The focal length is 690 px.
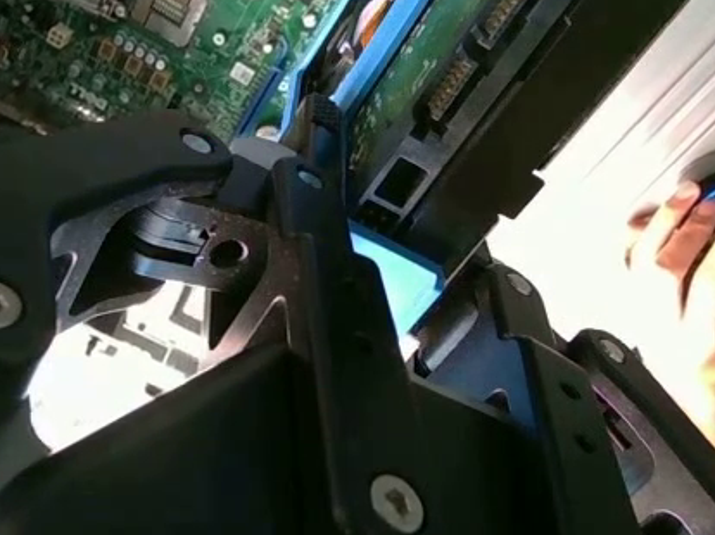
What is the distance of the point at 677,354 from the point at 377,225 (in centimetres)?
43.2

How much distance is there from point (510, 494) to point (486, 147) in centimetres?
6.1

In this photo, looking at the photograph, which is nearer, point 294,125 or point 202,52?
point 294,125

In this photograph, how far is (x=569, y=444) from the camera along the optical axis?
3.51 inches

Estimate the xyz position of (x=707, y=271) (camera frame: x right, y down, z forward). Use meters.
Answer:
(0.218, 0.002, 0.434)

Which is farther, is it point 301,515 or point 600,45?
point 600,45

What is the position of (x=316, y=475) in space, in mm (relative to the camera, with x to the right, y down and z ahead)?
(-4, 21, 69)

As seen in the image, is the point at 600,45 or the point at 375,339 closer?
the point at 375,339

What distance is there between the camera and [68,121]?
0.445 metres

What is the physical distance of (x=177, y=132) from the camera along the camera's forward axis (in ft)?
0.354

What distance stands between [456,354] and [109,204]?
70mm

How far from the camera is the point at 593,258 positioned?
50.9 cm

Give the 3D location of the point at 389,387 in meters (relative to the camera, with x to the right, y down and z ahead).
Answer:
(0.004, 0.014, 0.081)

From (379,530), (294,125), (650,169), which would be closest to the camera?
(379,530)

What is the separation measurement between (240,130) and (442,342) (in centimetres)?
33.0

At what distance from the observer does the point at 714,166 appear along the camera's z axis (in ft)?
1.483

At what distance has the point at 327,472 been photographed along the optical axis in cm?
6.8

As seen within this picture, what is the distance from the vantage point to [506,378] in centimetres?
10.7

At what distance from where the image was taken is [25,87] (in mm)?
433

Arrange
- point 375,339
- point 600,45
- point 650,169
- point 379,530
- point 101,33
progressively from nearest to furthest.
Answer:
point 379,530, point 375,339, point 600,45, point 101,33, point 650,169

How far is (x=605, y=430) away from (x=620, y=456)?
2.2 cm

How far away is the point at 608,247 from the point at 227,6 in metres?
0.314

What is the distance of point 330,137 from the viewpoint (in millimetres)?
140
